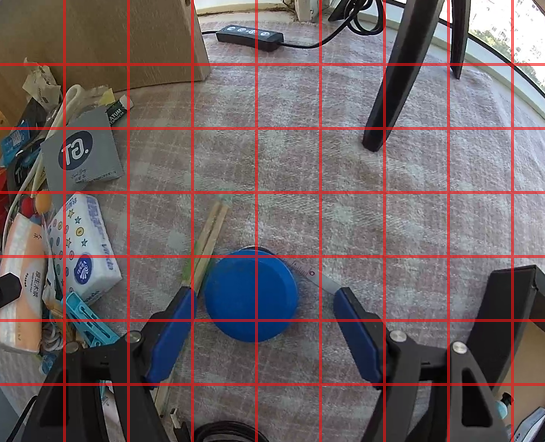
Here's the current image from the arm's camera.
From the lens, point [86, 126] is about 139 millimetres away.
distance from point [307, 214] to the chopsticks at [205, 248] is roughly 63 millimetres
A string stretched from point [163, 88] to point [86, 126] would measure 78 millimetres.
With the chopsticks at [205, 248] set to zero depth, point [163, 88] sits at 38 millimetres.
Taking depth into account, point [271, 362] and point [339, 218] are 93 millimetres apart.
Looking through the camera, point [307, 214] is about 134 millimetres away.
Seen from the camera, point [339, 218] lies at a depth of 131 millimetres.
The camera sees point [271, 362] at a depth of 117 millimetres.
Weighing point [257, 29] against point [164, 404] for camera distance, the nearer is point [164, 404].
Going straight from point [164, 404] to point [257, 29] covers 318 millimetres.
